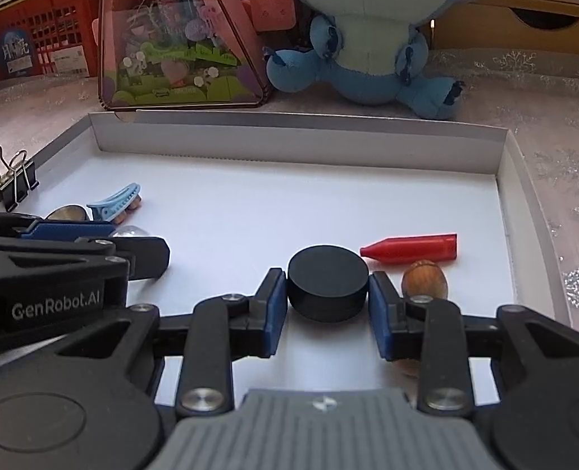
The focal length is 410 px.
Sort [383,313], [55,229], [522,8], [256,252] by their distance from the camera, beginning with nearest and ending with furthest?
[383,313] → [55,229] → [256,252] → [522,8]

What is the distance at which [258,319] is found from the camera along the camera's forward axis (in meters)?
0.11

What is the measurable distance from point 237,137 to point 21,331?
0.659 feet

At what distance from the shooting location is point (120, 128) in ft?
0.94

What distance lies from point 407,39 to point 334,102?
8.1cm

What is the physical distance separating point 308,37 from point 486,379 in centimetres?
30.3

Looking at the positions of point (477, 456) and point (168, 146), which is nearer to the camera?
point (477, 456)

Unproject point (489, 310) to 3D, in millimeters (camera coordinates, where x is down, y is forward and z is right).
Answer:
(34, 162, 84)

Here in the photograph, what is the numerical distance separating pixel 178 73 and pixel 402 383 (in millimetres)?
325

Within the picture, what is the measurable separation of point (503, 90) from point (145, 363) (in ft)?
1.18

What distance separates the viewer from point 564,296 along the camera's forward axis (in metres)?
0.13

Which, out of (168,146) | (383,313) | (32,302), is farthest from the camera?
(168,146)

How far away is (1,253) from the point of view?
9.4 centimetres

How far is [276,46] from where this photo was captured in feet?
1.13

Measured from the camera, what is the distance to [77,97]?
16.46 inches

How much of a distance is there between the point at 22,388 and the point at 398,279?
157mm

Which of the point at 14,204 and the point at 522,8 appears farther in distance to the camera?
the point at 522,8

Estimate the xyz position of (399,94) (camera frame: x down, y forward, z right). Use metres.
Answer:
(-0.111, 0.311, 0.087)

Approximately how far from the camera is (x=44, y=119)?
38.4cm

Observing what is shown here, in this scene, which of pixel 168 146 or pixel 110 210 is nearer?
pixel 110 210

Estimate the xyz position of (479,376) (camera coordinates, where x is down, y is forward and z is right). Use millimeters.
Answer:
(51, 129, 64)

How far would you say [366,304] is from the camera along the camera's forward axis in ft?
0.51

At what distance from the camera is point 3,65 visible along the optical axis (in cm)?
50.6
